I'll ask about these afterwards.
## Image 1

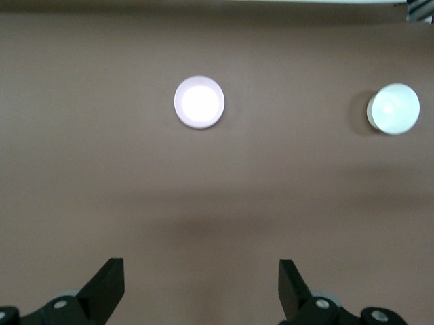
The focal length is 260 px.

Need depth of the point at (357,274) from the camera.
0.668 m.
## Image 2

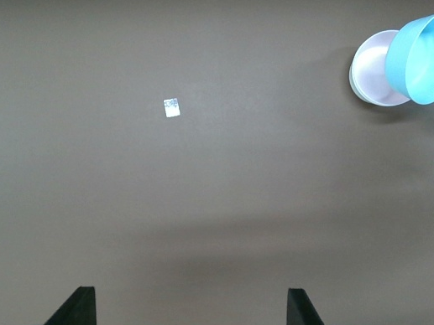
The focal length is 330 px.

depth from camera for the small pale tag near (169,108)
0.577 m.
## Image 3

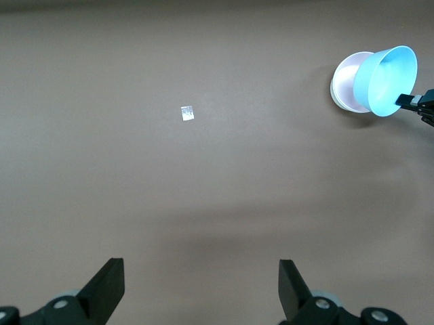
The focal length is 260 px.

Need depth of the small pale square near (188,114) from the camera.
0.576 m.
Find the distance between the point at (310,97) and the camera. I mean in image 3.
0.565 m.
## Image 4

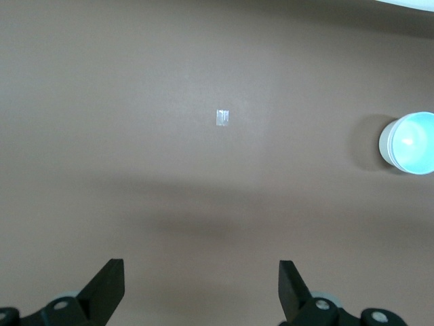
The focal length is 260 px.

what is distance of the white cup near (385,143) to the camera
0.525 m.
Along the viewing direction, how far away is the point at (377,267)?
0.585 m.
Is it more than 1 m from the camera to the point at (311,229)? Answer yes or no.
No.
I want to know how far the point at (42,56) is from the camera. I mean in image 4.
0.492 m.
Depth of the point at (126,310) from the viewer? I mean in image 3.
0.609 m.
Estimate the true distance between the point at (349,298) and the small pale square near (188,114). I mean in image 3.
0.548 m.
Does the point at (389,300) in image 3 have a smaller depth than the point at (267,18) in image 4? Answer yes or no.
No.
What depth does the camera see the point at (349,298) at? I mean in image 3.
0.589 m.
